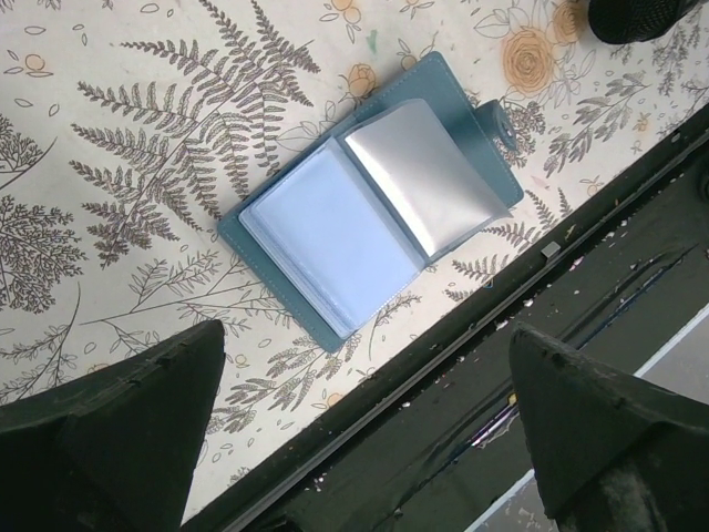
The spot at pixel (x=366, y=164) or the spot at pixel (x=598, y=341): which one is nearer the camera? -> The spot at pixel (x=366, y=164).
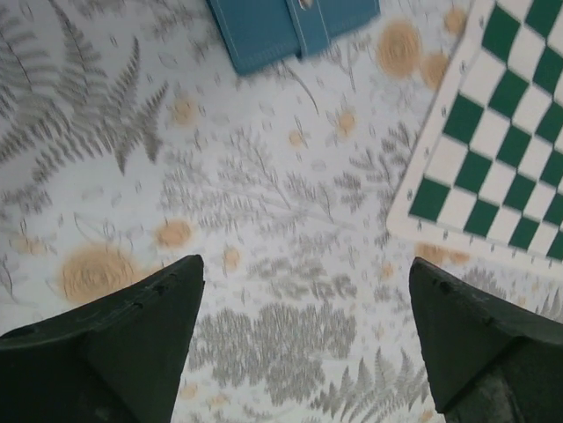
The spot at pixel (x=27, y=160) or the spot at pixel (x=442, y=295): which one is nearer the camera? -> The spot at pixel (x=442, y=295).
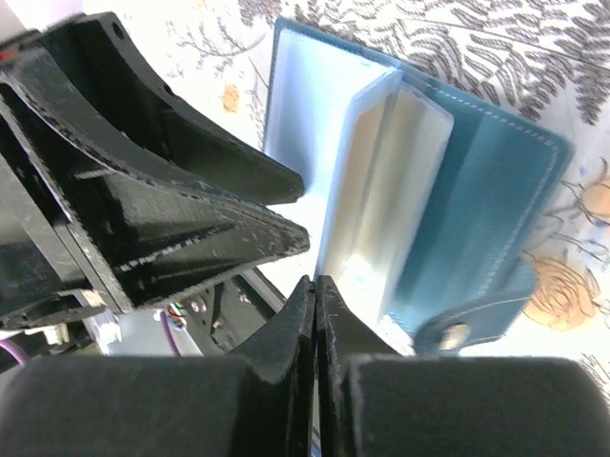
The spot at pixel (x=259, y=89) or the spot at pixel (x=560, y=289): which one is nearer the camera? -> The spot at pixel (x=560, y=289).
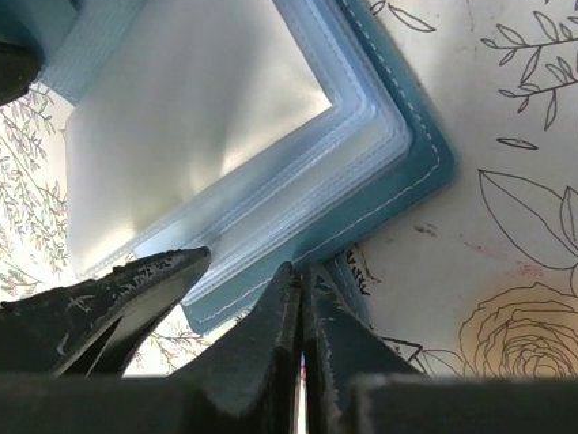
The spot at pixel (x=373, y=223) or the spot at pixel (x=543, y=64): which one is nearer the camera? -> The spot at pixel (x=543, y=64).
